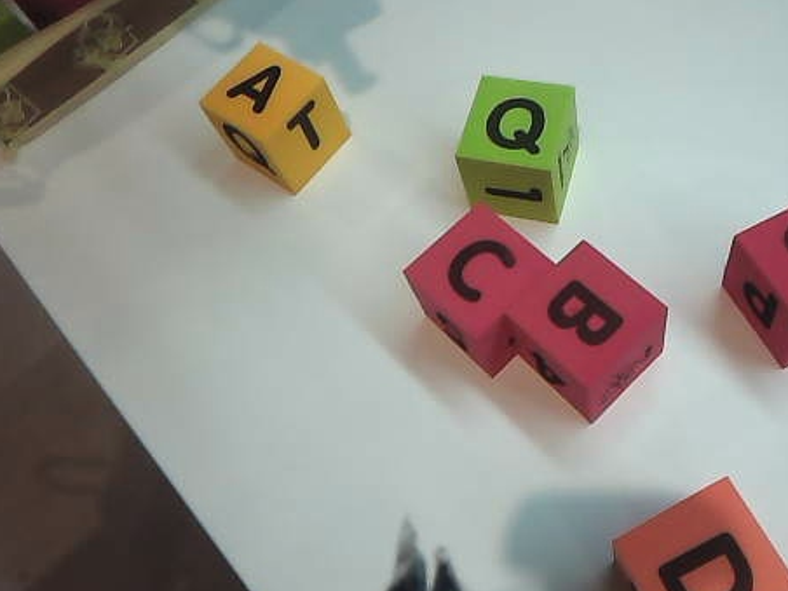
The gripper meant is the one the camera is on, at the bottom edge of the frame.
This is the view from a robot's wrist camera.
- To center the gripper on the yellow-orange cube located at (272,108), go left or right? Tell me briefly.
- That's left.
- left or right for the lime green block located at (516,152)
Tell me briefly.
- Right, I think.
- How far in front of the tool tip does the lime green block located at (516,152) sit along the tool axis, ignoring sideways offset in cm? No need to be exact. Tell me briefly.
- 30 centimetres ahead.
- How much farther forward along the tool axis is the yellow-orange cube located at (272,108) than the fingertips in cm? No need to be exact. Tell me briefly.
- Estimated 34 centimetres.
